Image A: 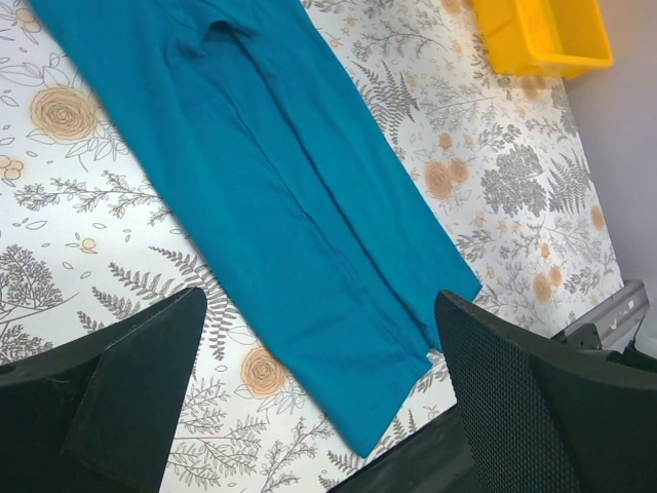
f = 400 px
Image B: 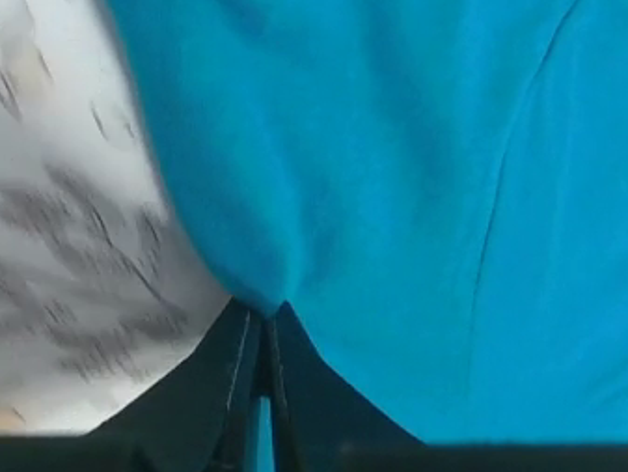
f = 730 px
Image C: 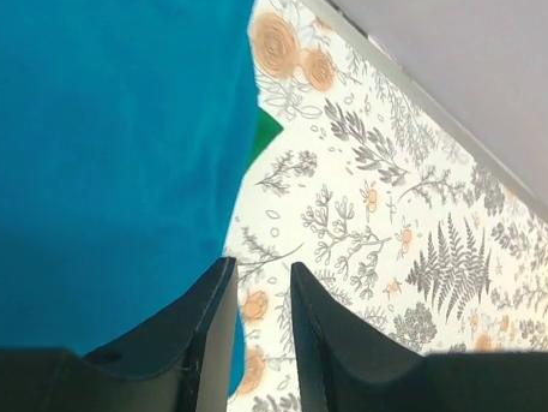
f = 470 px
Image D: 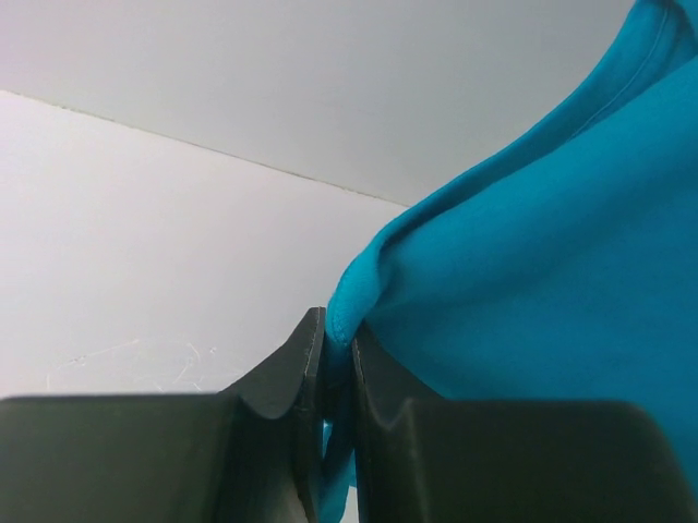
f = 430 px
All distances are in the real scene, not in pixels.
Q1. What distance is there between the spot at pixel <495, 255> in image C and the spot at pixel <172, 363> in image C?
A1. about 50.8 cm

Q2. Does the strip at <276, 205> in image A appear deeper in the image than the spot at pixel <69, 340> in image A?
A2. yes

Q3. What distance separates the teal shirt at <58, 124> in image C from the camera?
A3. about 18.9 cm

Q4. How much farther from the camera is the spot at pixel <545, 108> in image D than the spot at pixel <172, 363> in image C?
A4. 22.2 cm

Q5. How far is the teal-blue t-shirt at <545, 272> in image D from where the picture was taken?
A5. about 17.0 cm

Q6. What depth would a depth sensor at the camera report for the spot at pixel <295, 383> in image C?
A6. about 8.2 cm

